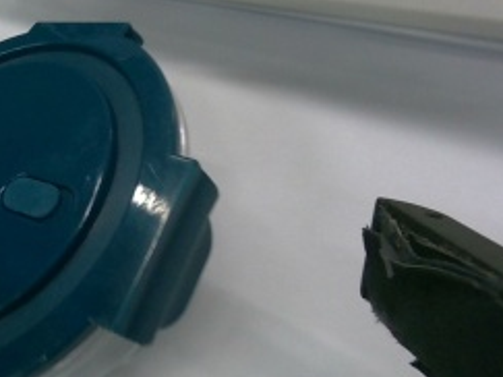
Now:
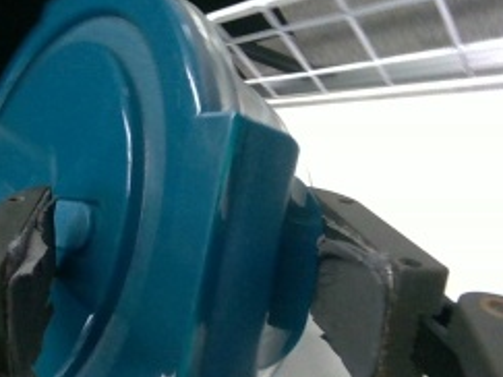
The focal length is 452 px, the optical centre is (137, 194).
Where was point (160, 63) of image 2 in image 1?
moved
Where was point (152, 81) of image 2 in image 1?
moved
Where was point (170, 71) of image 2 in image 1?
moved
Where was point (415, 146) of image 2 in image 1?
out of view
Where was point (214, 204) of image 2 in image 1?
moved
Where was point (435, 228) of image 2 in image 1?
out of view
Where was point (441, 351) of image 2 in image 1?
on the gripper
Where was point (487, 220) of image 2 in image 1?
out of view
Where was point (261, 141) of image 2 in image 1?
moved
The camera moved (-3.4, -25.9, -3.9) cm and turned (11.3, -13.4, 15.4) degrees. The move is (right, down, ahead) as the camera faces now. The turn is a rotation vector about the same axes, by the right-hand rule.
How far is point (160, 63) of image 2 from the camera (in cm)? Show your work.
Same point in image 1: it moved, so can't triangulate
Depth by eye ≈ 9.5 cm
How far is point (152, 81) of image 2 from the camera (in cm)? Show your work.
Same point in image 1: it moved, so can't triangulate
Depth by eye ≈ 9.6 cm
